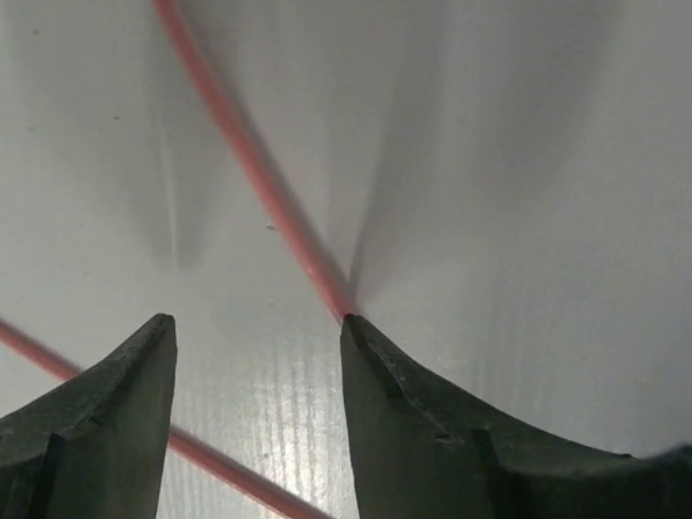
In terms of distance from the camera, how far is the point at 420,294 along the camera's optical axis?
15.3 cm

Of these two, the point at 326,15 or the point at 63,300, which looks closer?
the point at 326,15

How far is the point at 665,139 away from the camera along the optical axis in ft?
0.44

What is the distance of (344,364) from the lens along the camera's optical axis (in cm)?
13.9

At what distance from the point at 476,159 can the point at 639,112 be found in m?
0.03

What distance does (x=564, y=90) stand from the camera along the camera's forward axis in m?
0.13

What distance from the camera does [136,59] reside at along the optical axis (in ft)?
0.42

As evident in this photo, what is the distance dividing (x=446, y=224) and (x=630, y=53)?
0.165ft

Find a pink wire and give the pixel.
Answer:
(252, 147)

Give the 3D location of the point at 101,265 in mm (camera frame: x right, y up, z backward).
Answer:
(-67, -2, -153)

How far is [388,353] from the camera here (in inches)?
4.49

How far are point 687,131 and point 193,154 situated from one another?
108 millimetres

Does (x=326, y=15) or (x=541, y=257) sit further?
(x=541, y=257)

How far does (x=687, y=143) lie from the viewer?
0.439ft

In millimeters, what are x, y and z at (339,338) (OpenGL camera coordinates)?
(-2, -22, -160)

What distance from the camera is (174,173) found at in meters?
0.14

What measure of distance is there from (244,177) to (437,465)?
0.09 metres

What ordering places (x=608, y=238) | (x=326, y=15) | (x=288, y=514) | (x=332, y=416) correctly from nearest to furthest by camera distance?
(x=326, y=15) < (x=608, y=238) < (x=332, y=416) < (x=288, y=514)
